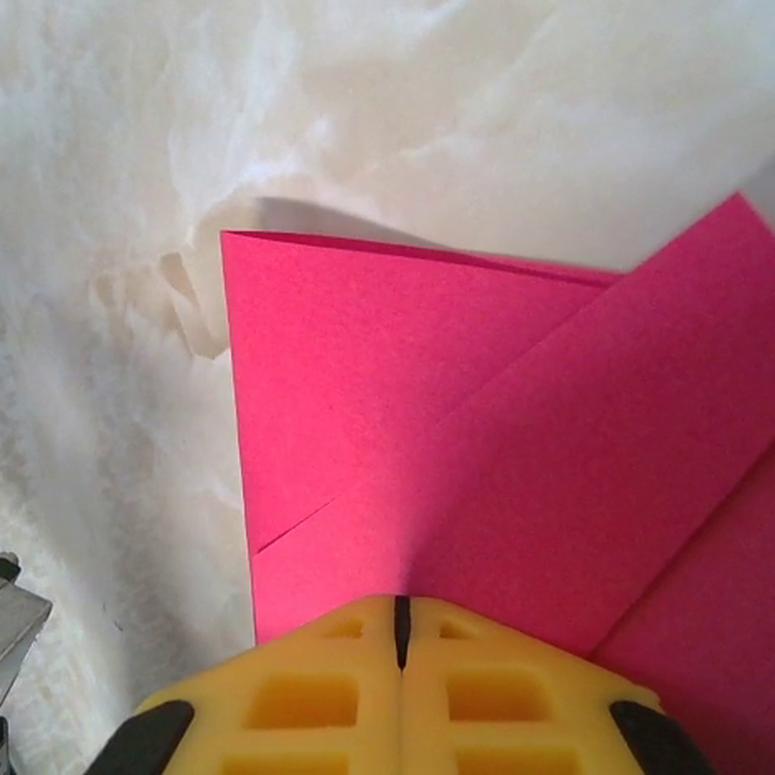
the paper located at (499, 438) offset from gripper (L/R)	1.1 centimetres right.
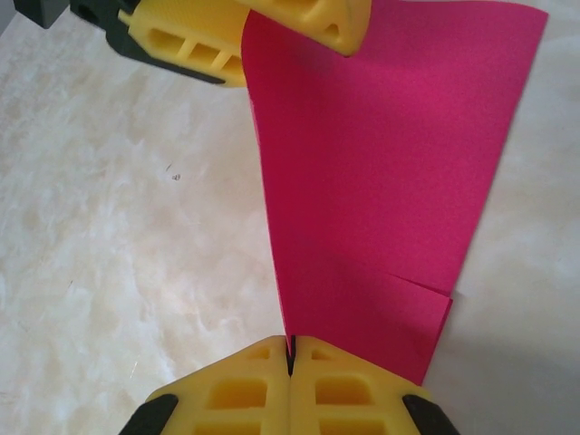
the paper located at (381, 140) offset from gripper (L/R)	3.1 centimetres right.
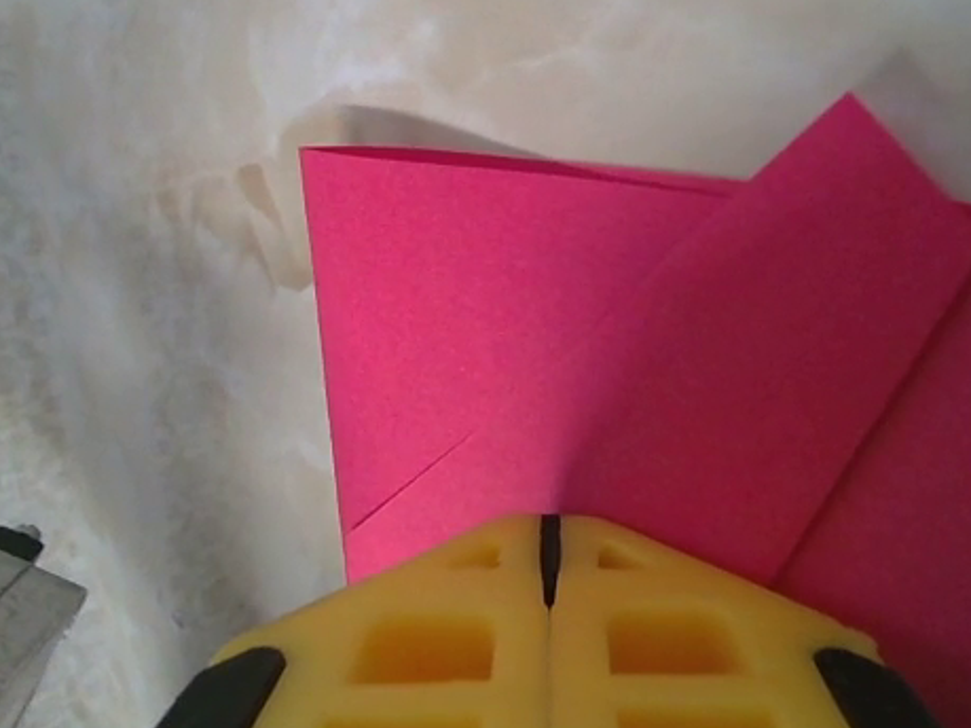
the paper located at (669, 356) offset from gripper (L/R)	1.1 centimetres right.
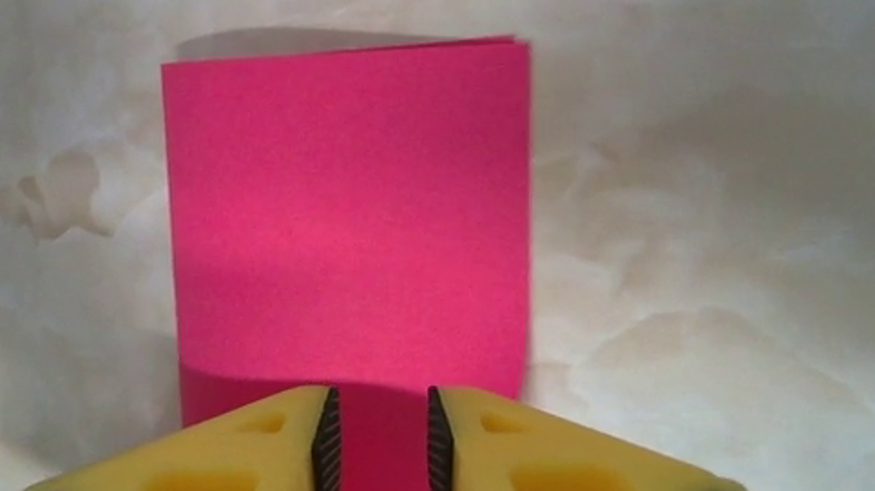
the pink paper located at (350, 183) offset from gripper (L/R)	0.7 centimetres left.
